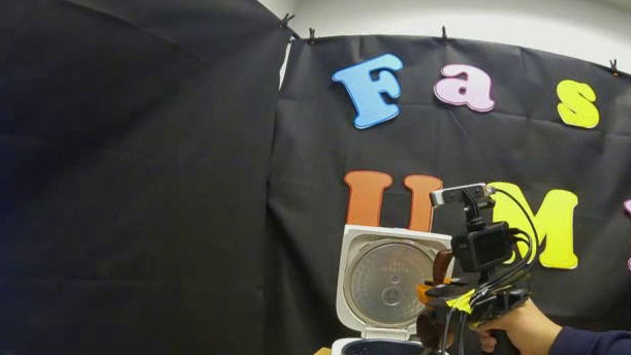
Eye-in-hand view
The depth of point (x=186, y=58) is 833 mm.
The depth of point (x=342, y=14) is 1383 mm.
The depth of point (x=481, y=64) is 1098 mm.
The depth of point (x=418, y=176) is 1026 mm.
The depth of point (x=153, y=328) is 659 mm.
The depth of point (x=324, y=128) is 1163 mm.
